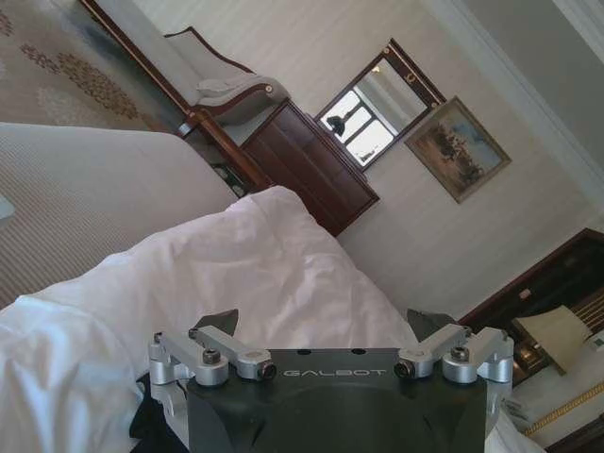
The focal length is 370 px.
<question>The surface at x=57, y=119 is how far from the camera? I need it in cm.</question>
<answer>Maybe 181.7 cm.</answer>
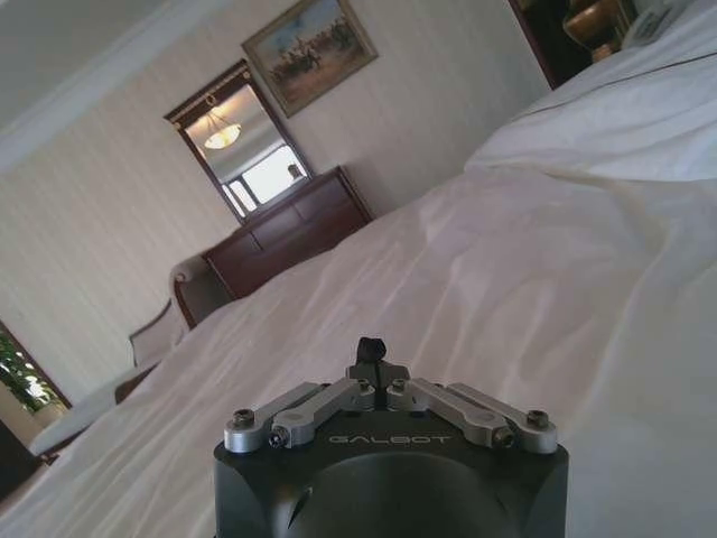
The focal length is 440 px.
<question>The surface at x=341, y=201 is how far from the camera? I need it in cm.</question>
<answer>Maybe 293.1 cm.</answer>
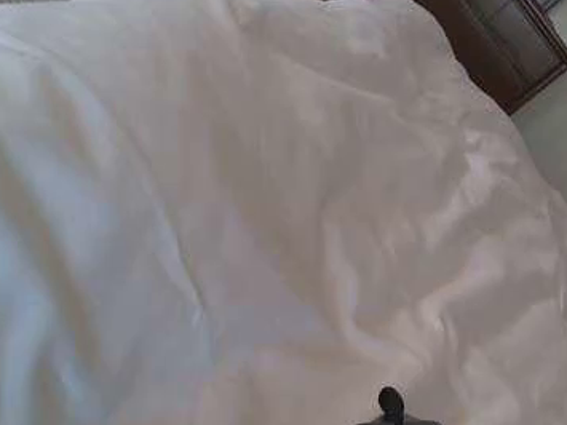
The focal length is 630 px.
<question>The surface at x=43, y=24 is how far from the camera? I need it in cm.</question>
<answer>Maybe 26.3 cm.</answer>
